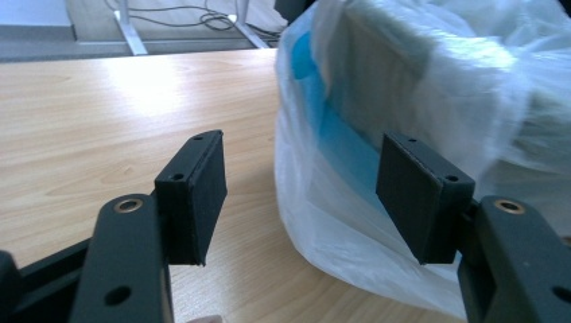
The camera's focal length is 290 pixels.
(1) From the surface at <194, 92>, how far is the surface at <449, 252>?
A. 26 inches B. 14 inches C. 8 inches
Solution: B
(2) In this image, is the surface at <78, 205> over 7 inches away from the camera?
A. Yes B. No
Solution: A
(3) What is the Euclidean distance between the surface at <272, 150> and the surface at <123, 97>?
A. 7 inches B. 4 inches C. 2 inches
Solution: A
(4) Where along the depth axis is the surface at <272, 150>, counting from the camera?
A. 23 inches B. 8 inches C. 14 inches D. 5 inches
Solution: C
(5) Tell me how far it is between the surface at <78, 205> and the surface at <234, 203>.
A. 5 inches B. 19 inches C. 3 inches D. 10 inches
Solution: A
